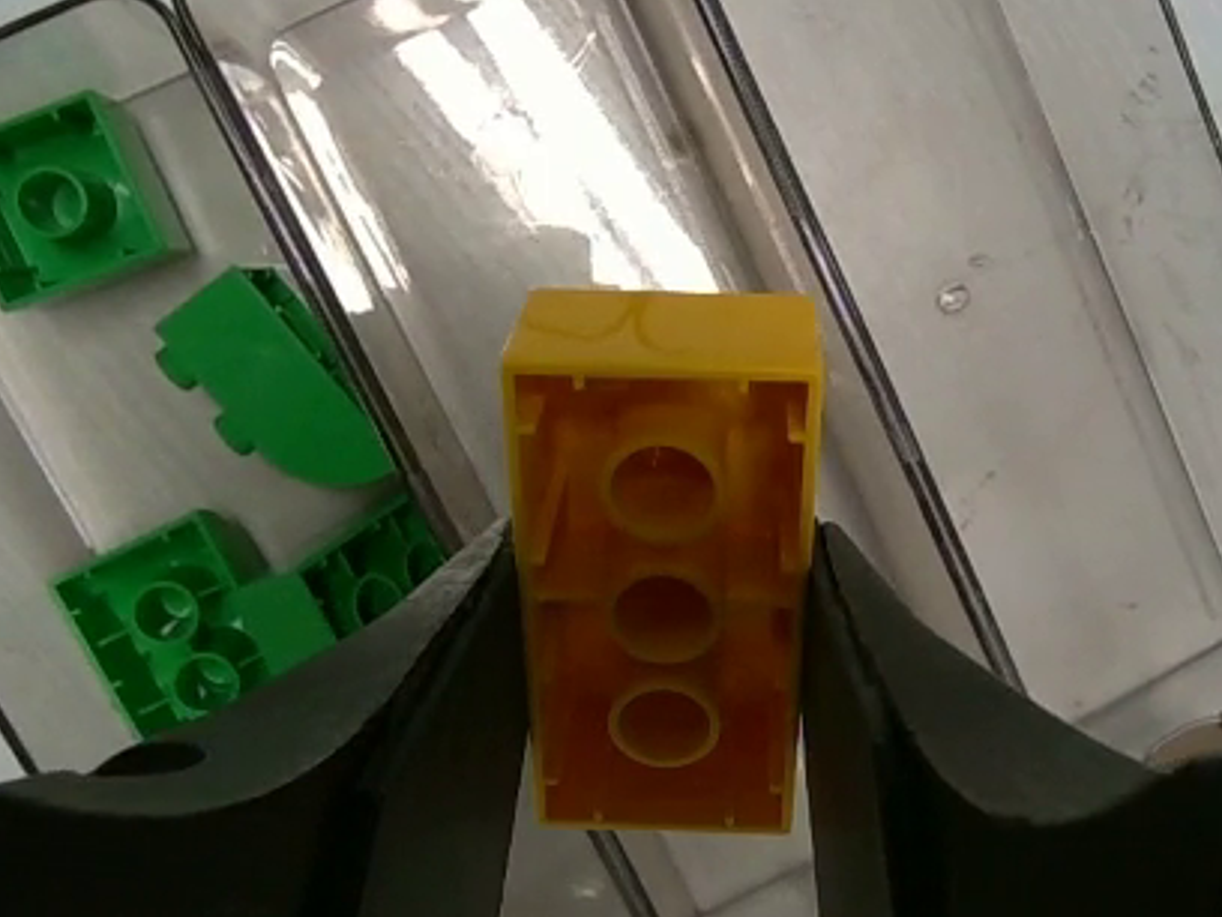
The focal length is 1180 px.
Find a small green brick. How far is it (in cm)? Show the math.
Pixel: (55, 196)
Endpoints: (25, 116), (90, 286)
Span in pixels = sqrt((90 - 25)^2 + (286 - 116)^2) = 182 px
Real span: about 3.2 cm
Depth = focal length * real span / span in pixels = 1180 * 3.2 / 182 = 20.7 cm
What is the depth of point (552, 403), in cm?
11.9
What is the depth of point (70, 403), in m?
0.24
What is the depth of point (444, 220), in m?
0.25
